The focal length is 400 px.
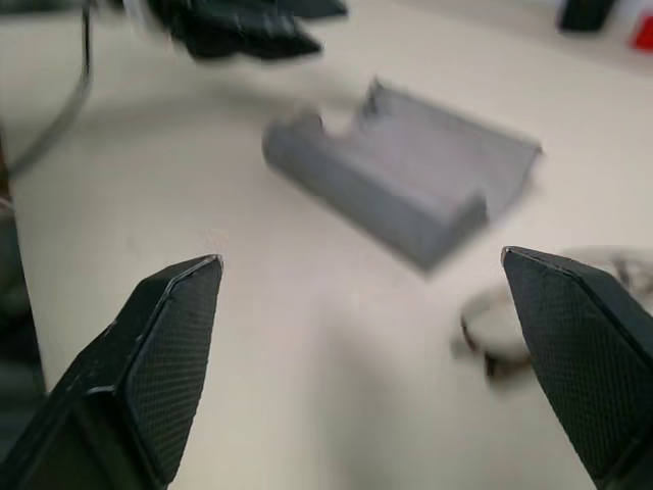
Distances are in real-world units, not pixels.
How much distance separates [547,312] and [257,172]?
24.3cm

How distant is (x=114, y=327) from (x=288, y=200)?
0.213 metres

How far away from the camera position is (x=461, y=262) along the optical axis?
0.229m

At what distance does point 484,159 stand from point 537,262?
215mm

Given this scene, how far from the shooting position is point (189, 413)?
76 mm

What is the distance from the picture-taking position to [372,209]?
24.1 cm

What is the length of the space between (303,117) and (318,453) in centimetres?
23.6

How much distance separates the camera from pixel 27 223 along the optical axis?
10.31 inches

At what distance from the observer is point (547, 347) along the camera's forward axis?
81 millimetres

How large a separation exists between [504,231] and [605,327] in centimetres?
19.6

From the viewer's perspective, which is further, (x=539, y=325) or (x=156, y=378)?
(x=539, y=325)

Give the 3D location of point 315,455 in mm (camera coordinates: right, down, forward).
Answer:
(-2, 79, 148)

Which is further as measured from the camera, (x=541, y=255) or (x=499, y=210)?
(x=499, y=210)

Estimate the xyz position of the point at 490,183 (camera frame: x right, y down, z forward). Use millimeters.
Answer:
(119, -42, 280)

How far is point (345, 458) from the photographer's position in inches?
5.78

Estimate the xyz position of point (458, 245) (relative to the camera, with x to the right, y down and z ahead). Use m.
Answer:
(0.082, 0.001, 0.239)

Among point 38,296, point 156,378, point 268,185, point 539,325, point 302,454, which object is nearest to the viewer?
point 156,378

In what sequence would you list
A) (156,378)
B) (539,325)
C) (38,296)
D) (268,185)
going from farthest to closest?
(268,185) > (38,296) > (539,325) > (156,378)

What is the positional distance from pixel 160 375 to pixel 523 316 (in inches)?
3.04

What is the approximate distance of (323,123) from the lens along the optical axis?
0.344 m

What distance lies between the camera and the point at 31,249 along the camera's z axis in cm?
24.4

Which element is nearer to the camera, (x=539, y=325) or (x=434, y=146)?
(x=539, y=325)

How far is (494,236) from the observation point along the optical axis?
0.244 m
